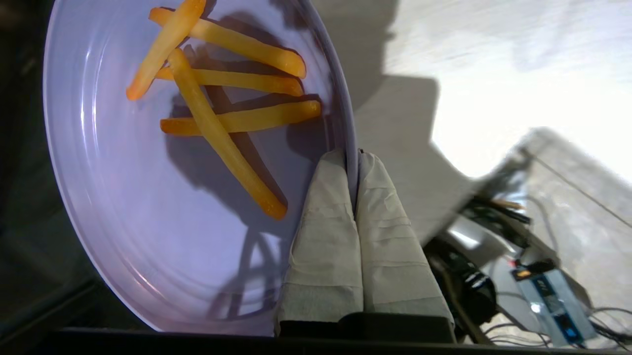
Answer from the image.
Out of the fries seen at <227, 80> and the point at <362, 131>, the one further from the camera is the point at <362, 131>.
The point at <92, 35> sits 18 centimeters from the camera.
From the camera's viewpoint, the farther of the point at <411, 171> and the point at <106, 219> is the point at <411, 171>.
The distance from the camera to the point at <443, 27> is 21 centimeters.
The camera is separated from the point at <77, 149> by 20 centimeters.
Judging by eye, the point at <296, 105> is 15 centimeters from the camera.
Taking depth into account, the fries seen at <227, 80> and the point at <443, 27> are 15 centimeters apart.
